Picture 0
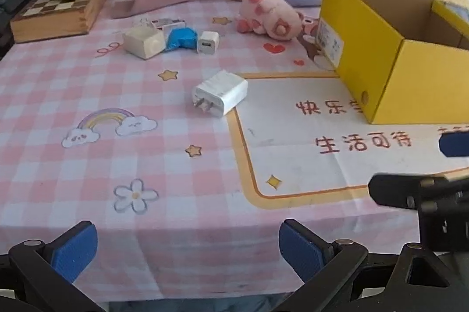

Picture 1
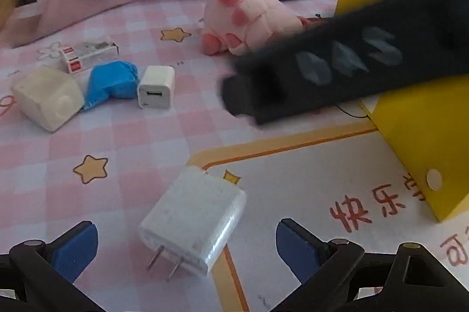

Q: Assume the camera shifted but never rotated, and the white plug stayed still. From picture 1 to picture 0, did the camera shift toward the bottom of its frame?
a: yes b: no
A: a
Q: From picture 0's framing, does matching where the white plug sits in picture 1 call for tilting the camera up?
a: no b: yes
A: b
